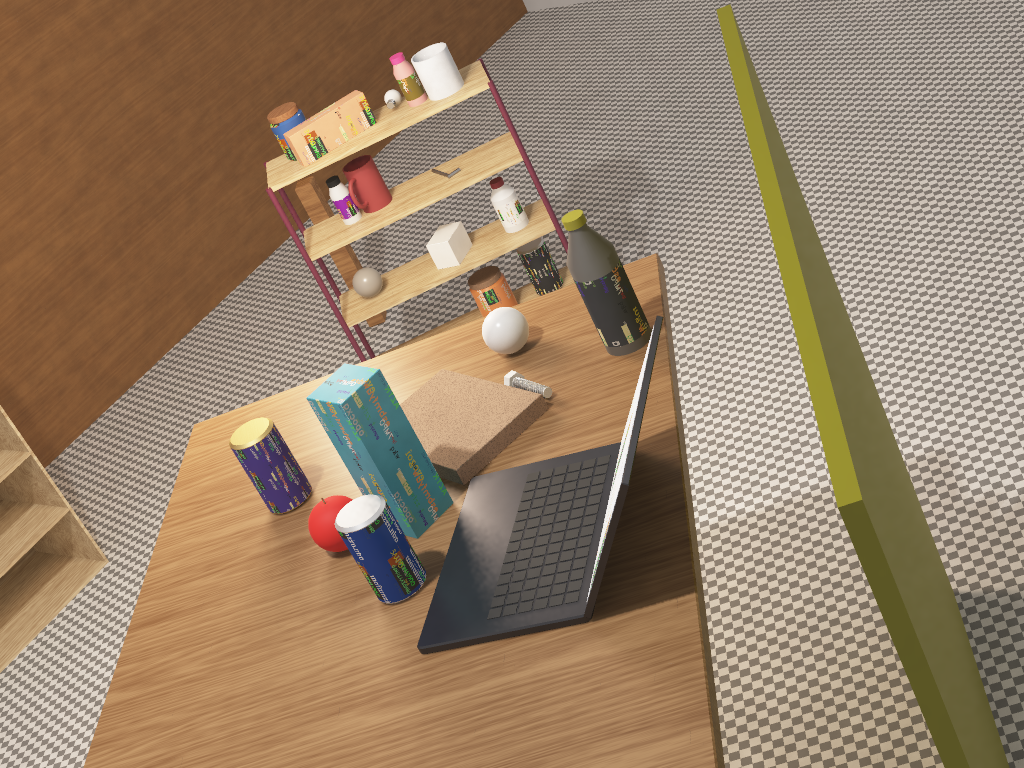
the point at x=513, y=652 further than 0.99 m from cam
(1) Yes
(2) No
1
What is the distance between the camera and the box seen at x=380, y=446?
(1) 2.1 m
(2) 4.2 m
1
Is the can seen at x=270, y=465 farther from the camera than the point at x=348, y=150, or is it the other way around?
(1) the can seen at x=270, y=465
(2) the point at x=348, y=150
2
